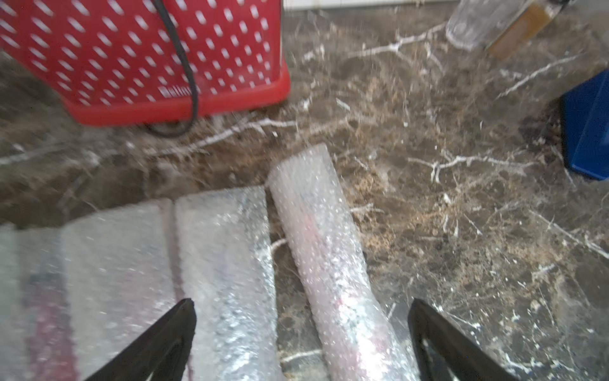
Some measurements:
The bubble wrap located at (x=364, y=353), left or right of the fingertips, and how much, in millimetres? 55 mm right
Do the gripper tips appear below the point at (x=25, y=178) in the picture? Yes
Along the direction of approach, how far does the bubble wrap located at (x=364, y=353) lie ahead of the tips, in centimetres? Approximately 4.4 cm
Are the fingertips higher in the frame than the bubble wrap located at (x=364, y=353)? Yes
